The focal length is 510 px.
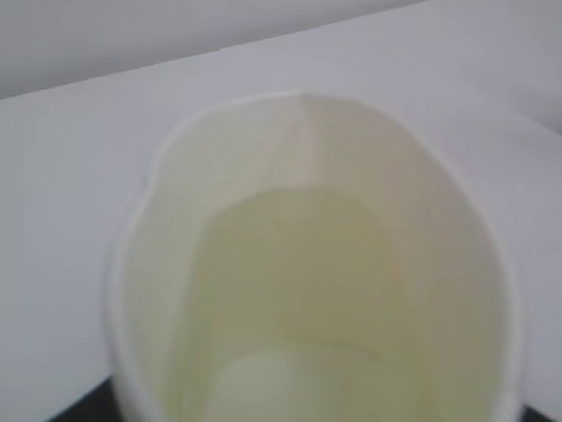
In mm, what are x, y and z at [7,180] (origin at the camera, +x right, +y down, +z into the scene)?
(-163, -18, 309)

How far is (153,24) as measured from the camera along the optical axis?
42.1cm

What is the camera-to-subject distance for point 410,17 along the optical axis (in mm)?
541

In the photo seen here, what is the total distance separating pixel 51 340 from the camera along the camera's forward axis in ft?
0.725

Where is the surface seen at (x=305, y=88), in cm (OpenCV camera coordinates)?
(2.0, -9.9, 41.0)

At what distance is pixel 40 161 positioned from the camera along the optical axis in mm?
325

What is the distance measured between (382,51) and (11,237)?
1.143 feet

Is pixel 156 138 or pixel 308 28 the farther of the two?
pixel 308 28

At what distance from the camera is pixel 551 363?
0.698 ft

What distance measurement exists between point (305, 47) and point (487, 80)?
164mm

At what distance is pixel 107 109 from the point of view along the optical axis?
14.95 inches

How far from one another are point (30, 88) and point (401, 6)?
0.387 metres

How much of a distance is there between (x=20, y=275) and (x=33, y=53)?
0.211 m

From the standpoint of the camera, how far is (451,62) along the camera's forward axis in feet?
1.485

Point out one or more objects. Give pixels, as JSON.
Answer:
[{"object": "cup", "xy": [313, 305]}]

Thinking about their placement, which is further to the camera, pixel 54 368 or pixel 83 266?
pixel 83 266

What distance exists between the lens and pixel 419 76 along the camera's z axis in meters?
0.431

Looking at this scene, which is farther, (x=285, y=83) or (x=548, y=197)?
(x=285, y=83)
